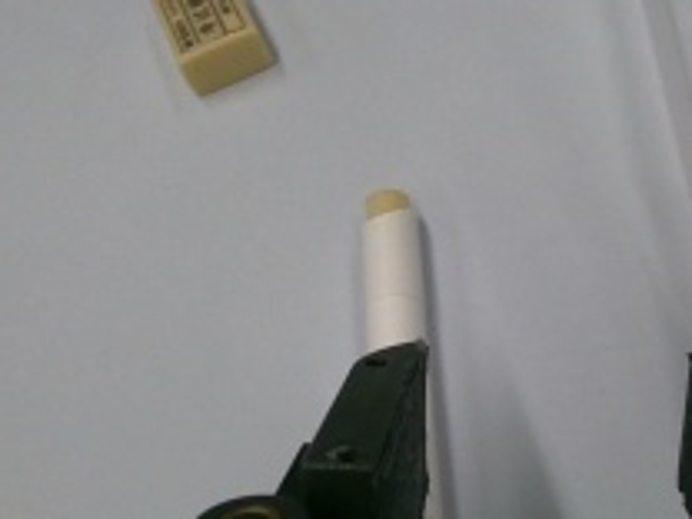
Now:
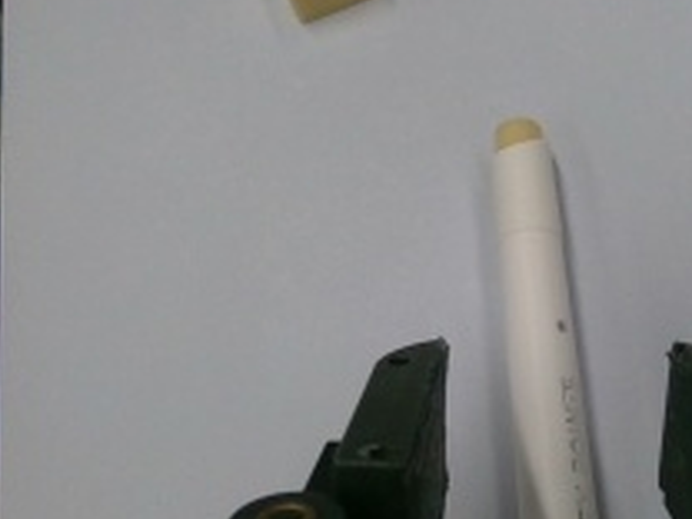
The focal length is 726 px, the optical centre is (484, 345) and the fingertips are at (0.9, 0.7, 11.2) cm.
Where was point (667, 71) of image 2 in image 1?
[529, 140]
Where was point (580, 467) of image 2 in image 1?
[429, 515]
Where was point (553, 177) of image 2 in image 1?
[419, 245]
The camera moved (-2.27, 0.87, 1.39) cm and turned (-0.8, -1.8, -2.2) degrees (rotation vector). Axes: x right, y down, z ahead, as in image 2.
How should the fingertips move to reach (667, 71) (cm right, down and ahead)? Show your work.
Same point in image 1: (529, 140)
Lens distortion: small
Corrected for the turn = (529, 140) rotated by (0.8, 1.8, 2.2) degrees = (560, 131)
Disparity in x = 560 - 667 = -107 px
Pixels from centre = 560 - 484 = 76 px
Depth = (focal length * move right - pixels from centre * move ahead) / disparity = (726 * (-2.27) - 76 * 1.39) / (-107) = (-1648.02 - 105.64) / (-107) = -1753.66 / (-107) = 16.4 cm
Right of the camera = (x - centre x) * depth / focal length = (667 - 484) * 16.4 / 726 = 4.1 cm
Down from the camera = (y - centre y) * depth / focal length = (71 - 345) * 16.4 / 726 = -6.2 cm
Offset = (right, down, depth) - fingertips = (4.1, -6.2, 16.4) - (0.9, 0.7, 11.2) = (3.2, -6.9, 5.2) cm
Between the fingers? no
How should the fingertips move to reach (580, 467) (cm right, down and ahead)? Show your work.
Same point in image 1: (429, 515)
Lens distortion: small
Corrected for the turn = (429, 515) rotated by (0.8, 1.8, 2.2) degrees = (446, 502)
Disparity in x = 446 - 580 = -134 px
Pixels from centre = 446 - 484 = -38 px
Depth = (focal length * move right - pixels from centre * move ahead) / disparity = (726 * (-2.27) - (-38) * 1.39) / (-134) = (-1648.02 - (-52.82)) / (-134) = -1595.2 / (-134) = 11.9 cm
Right of the camera = (x - centre x) * depth / focal length = (580 - 484) * 11.9 / 726 = 1.6 cm
Down from the camera = (y - centre y) * depth / focal length = (467 - 345) * 11.9 / 726 = 2.0 cm
Offset = (right, down, depth) - fingertips = (1.6, 2.0, 11.9) - (0.9, 0.7, 11.2) = (0.7, 1.3, 0.7) cm
Between the fingers? maybe
